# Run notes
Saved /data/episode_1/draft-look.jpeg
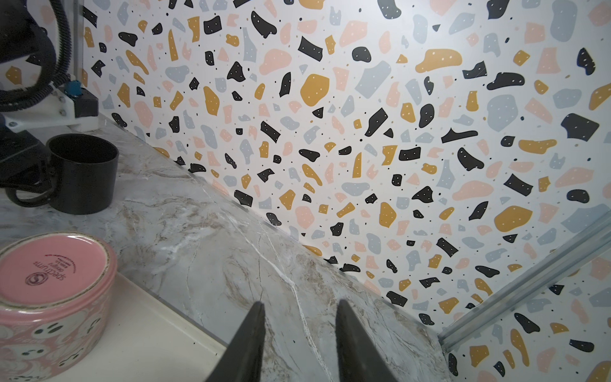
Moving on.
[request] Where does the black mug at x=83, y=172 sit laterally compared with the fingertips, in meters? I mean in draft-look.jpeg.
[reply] Left: 0.318 m
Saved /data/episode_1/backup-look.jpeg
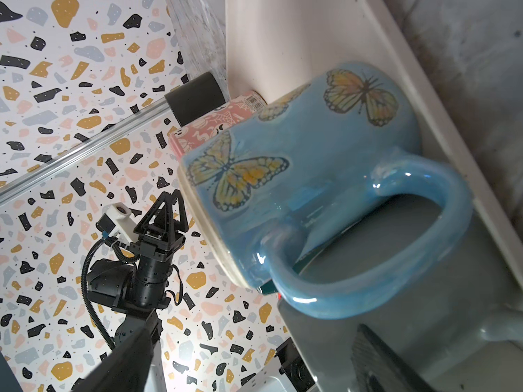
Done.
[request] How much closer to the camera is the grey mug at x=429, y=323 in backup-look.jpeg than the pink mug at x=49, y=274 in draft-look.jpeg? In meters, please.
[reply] 0.092 m
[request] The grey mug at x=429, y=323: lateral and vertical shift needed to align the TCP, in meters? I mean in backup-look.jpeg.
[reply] Right: 0.075 m and up: 0.003 m
